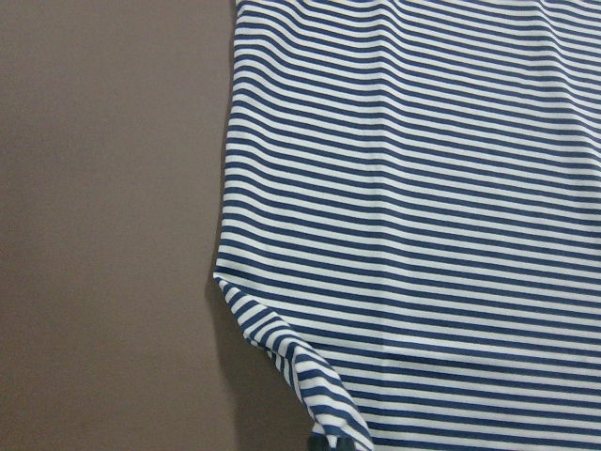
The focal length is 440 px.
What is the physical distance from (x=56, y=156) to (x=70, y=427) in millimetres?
120

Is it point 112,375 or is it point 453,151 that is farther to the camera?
point 453,151

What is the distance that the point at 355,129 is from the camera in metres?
0.238

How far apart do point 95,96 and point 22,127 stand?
3.6cm

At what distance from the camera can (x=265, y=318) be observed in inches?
7.53

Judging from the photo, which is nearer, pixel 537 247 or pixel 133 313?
pixel 133 313

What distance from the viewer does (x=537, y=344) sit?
0.220m

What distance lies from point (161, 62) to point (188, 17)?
0.099ft

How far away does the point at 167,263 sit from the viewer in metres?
0.200

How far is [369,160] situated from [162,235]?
112mm

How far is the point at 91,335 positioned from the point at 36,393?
0.030 m

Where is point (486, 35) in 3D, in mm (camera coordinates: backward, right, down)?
(-271, 115, -120)

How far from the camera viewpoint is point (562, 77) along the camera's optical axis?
265 mm

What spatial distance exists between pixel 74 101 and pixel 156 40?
0.169 feet

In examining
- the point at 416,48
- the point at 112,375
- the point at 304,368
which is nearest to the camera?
the point at 304,368

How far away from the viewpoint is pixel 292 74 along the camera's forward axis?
9.47 inches

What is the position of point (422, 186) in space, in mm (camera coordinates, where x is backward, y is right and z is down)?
(-234, 65, -22)

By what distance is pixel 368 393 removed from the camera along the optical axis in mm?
201

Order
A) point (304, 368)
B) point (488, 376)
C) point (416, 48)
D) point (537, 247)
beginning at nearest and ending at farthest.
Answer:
1. point (304, 368)
2. point (488, 376)
3. point (537, 247)
4. point (416, 48)

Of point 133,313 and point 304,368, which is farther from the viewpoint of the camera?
point 133,313

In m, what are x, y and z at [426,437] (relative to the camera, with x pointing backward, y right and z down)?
(-0.201, 0.058, 0.096)

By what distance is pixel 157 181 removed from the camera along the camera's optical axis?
0.208 m

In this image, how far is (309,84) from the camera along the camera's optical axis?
9.53 inches
